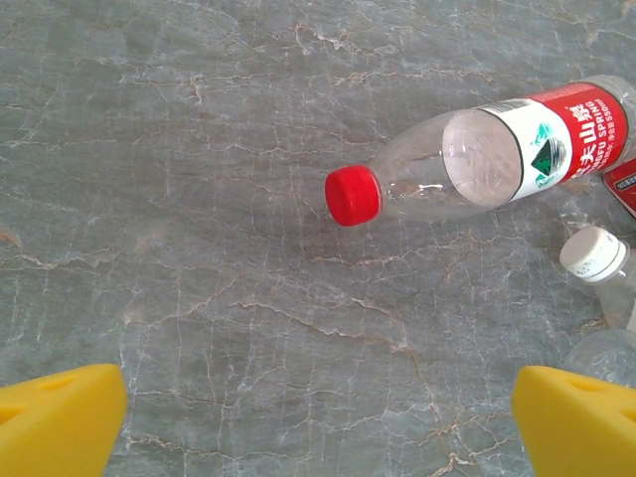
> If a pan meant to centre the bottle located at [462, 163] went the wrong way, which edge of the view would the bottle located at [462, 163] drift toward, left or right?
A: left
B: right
B: right
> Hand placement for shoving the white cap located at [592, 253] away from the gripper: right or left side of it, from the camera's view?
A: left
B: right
A: left
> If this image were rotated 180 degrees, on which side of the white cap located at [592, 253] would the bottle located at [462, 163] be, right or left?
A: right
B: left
A: right
